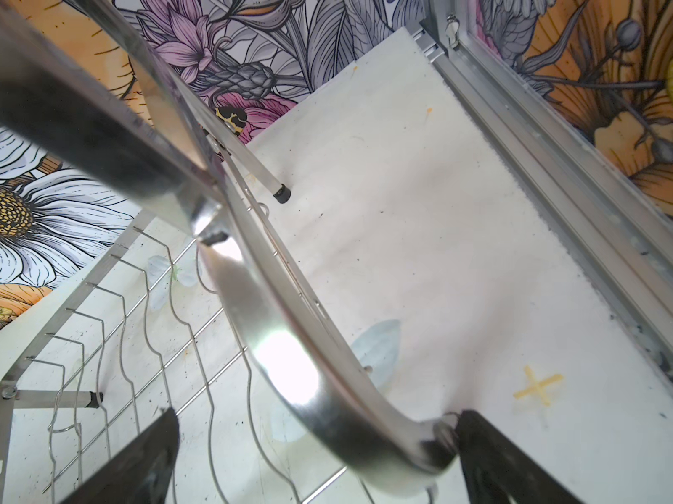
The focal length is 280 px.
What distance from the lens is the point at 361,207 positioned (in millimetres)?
241

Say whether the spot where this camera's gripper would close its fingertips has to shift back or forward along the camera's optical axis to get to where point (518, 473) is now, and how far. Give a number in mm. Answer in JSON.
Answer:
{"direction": "back", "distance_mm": 24}

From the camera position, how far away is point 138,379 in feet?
0.935

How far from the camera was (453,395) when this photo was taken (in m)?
0.164

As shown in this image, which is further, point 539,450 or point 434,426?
point 539,450

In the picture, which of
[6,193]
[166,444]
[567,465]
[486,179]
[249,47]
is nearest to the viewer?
[166,444]

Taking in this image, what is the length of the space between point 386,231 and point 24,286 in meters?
0.629

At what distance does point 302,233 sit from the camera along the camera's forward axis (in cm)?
25.9

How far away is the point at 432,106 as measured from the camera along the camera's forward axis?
0.811 ft

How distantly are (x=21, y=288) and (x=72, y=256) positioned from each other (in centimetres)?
13.3

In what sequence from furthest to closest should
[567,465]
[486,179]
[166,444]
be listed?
[486,179] > [567,465] > [166,444]

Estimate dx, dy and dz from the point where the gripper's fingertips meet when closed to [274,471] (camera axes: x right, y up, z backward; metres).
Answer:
(-0.036, -0.088, -0.096)

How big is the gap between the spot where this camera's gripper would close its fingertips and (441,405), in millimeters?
103

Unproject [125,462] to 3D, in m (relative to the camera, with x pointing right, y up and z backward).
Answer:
(-0.053, -0.050, -0.065)

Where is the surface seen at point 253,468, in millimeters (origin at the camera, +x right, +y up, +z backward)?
(-61, -149, -196)

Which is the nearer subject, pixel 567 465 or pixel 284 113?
pixel 567 465

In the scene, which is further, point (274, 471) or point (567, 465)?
point (274, 471)

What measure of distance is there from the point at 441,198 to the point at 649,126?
4.52 inches

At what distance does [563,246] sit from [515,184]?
4.7cm

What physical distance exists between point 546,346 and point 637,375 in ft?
0.110

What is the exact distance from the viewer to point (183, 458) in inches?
8.85

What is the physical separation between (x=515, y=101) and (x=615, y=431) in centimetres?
24.6

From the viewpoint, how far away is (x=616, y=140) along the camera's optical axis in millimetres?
207

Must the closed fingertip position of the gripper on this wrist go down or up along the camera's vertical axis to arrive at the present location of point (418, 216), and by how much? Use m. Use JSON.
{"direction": "up", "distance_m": 0.079}

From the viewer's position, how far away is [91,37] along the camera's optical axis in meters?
0.250

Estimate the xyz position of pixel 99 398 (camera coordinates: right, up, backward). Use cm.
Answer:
(-27.7, -16.0, -30.2)

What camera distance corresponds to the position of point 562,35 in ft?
0.700
